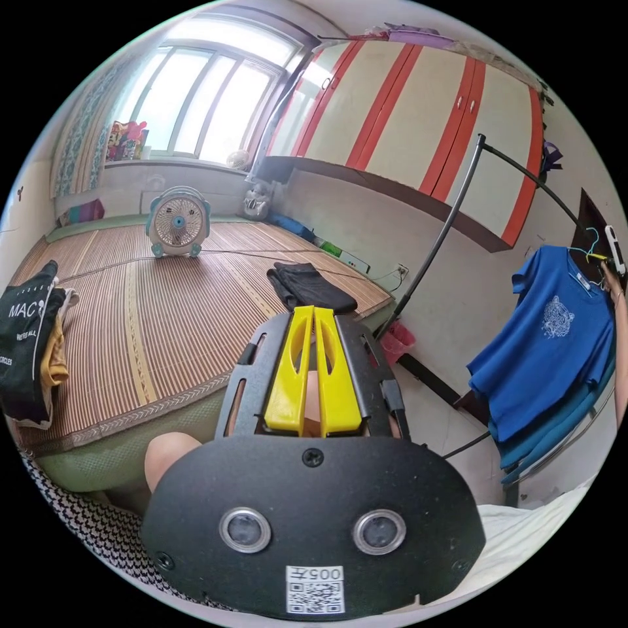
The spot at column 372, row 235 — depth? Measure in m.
1.54m
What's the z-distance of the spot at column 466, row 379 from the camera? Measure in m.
1.35m
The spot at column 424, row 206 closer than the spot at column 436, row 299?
Yes
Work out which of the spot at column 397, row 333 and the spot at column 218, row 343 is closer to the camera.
The spot at column 218, row 343
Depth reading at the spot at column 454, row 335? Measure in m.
1.36m
